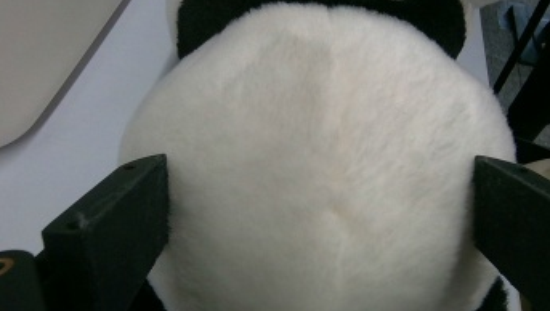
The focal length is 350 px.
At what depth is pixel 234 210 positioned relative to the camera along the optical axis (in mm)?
94

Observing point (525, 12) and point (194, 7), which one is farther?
point (525, 12)

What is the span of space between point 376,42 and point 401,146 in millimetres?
31

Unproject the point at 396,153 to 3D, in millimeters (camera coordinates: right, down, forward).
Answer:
(32, -1, 91)

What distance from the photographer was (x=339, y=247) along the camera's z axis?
89 mm

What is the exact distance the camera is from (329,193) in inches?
3.55

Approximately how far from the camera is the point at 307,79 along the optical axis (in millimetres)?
94

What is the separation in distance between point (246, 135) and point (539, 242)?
0.07 metres

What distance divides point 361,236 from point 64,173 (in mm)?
180

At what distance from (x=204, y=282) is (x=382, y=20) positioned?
0.304ft

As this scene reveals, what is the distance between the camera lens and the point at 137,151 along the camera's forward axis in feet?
0.35

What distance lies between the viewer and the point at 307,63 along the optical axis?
0.10 metres

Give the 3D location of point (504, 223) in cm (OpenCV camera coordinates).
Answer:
(5.3, 1.6, 7.8)

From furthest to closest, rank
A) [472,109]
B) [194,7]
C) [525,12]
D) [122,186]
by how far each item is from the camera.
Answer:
1. [525,12]
2. [194,7]
3. [472,109]
4. [122,186]

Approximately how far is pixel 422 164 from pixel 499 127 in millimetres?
28

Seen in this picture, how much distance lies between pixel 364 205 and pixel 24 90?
197 millimetres

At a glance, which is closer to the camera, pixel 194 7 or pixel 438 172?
pixel 438 172

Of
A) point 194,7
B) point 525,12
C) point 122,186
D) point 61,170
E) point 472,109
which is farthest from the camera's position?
point 525,12

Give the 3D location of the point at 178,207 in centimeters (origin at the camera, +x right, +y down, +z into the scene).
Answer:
(-2.7, 1.4, 9.8)

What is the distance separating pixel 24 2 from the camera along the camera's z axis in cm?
17.7

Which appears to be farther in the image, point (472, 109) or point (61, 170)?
point (61, 170)

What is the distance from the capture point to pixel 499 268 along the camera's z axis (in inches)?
3.15

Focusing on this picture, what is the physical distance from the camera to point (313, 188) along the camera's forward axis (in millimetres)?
91
